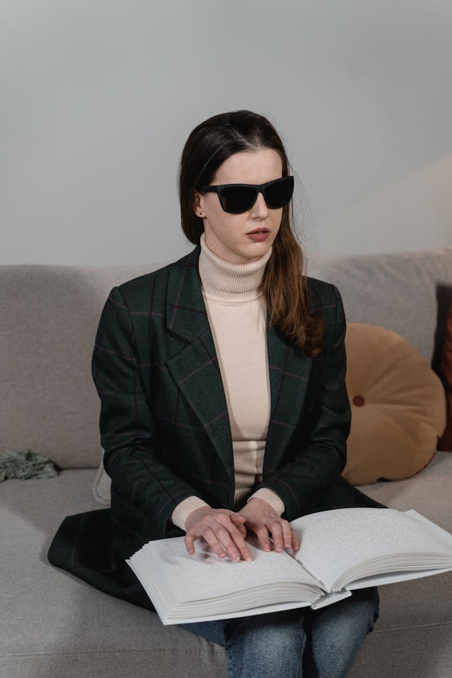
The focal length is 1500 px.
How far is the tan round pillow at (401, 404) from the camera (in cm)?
319.7
